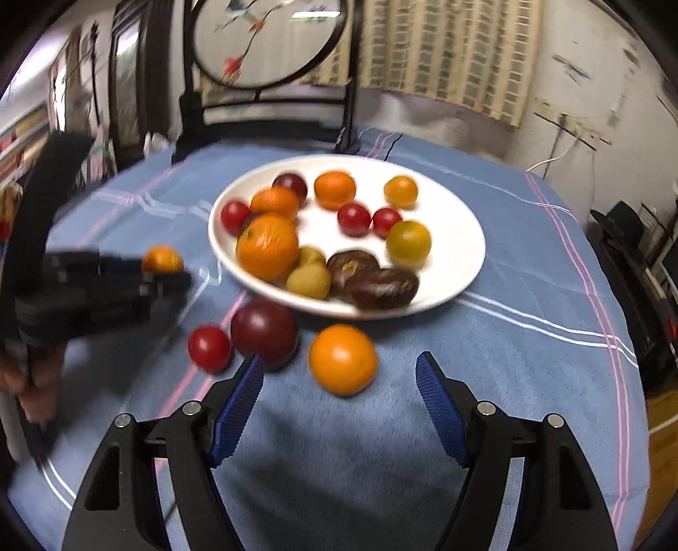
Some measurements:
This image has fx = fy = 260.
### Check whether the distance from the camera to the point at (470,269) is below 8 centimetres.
no

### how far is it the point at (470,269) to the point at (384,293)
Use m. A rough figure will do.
0.09

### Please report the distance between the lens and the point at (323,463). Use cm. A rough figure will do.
12

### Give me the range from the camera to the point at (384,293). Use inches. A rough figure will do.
5

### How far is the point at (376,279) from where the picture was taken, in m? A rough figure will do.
0.13

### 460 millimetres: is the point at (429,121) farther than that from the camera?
yes

